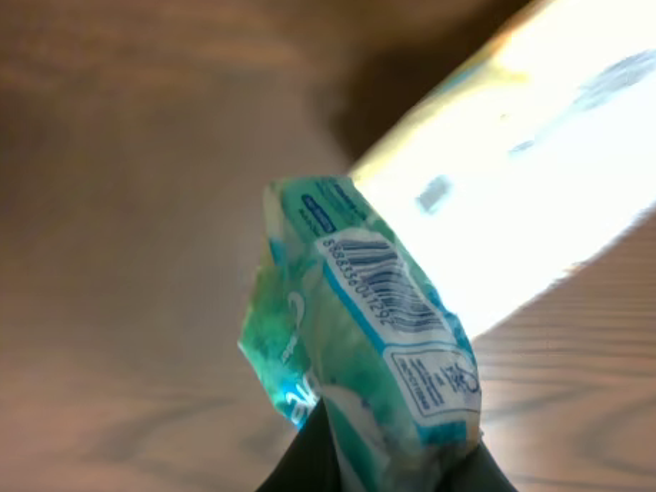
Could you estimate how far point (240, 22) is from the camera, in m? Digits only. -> 0.218
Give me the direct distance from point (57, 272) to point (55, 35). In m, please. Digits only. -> 0.121
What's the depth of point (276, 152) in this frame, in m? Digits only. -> 0.234
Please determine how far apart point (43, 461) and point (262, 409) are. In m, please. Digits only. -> 0.150
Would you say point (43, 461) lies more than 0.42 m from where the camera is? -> No
